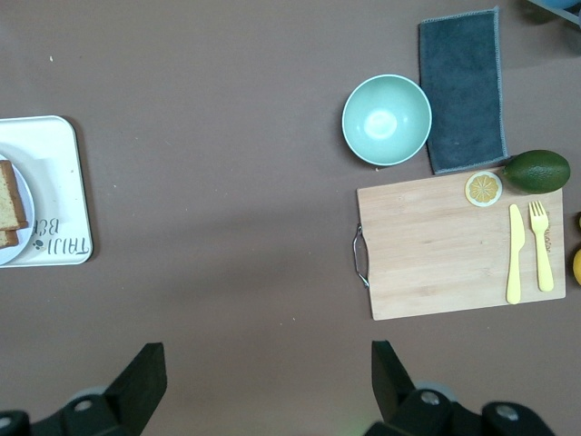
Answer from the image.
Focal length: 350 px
[request] For this image, determine the depth of the cutting board near 445,245. Roughly is fine.
[reply] about 59 centimetres
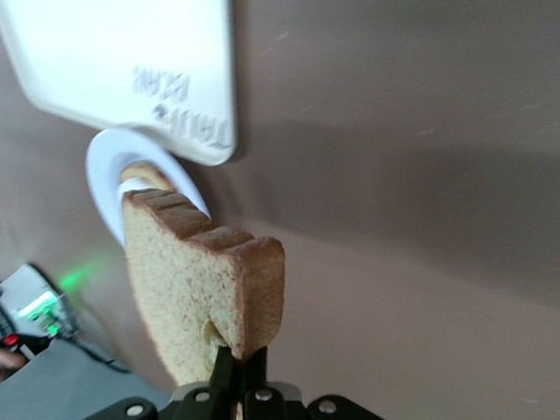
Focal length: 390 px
[request] For this image, determine the depth of the spot at pixel 294,9. Roughly is fine.
[reply] about 30 centimetres
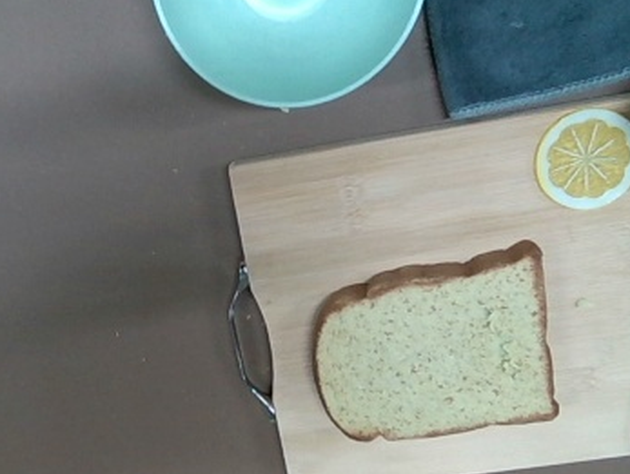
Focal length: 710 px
[request] For this image, determine the depth of the cutting board near 422,213. Roughly is fine.
[reply] about 42 centimetres
